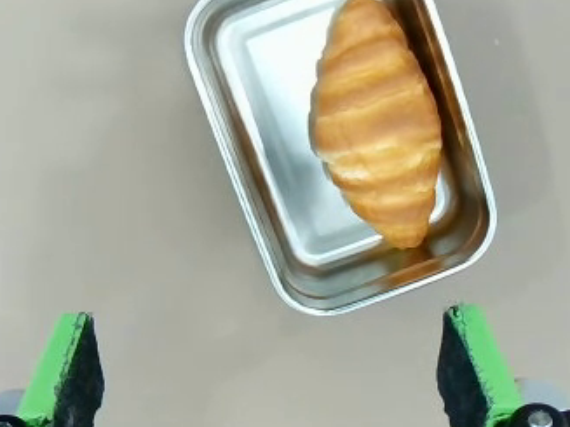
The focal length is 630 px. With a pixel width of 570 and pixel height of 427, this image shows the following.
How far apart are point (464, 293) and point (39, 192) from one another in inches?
11.07

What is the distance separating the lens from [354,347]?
16.19 inches

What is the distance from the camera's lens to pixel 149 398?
422 millimetres

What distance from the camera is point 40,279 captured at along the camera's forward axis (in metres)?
0.397

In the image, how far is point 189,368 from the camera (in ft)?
1.363

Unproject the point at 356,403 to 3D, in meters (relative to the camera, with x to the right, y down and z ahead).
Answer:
(0.050, 0.132, 0.424)

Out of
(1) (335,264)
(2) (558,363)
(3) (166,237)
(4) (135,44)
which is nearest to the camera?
(1) (335,264)

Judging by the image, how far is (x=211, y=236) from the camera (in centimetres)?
38.9

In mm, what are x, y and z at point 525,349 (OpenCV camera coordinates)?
(167, 97, 415)

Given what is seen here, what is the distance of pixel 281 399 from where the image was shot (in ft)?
1.387

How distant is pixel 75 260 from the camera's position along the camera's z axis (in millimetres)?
393

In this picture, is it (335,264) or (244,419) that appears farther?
(244,419)

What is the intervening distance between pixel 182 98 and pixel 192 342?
0.524ft

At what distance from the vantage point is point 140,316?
0.404 m

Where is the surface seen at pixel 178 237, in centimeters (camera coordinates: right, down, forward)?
(-6.6, 1.6, 39.0)

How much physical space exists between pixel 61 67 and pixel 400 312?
26.3 centimetres

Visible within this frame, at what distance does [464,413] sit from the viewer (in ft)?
0.381

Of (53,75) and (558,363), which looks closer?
(53,75)

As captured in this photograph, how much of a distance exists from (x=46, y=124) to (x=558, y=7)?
1.069ft

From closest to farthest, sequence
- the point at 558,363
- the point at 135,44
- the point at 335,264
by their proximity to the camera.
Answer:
1. the point at 335,264
2. the point at 135,44
3. the point at 558,363

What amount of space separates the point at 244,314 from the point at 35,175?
16.0 cm

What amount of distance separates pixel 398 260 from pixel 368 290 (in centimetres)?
2.2
